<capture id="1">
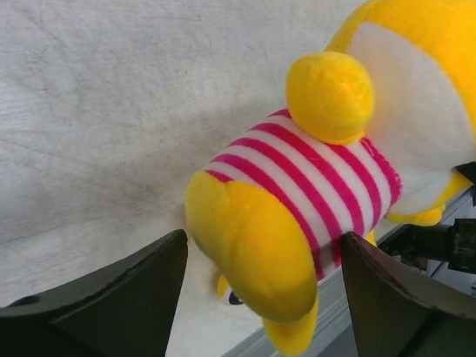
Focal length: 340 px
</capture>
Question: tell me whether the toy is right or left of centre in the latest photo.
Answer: Right.

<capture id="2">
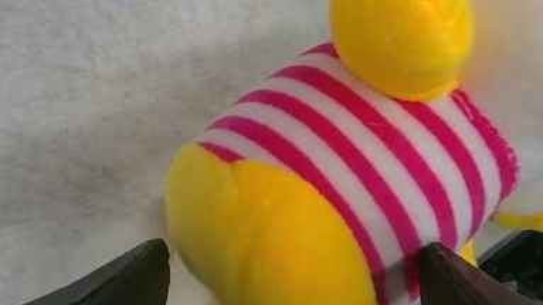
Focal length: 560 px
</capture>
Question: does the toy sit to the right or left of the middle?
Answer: Right.

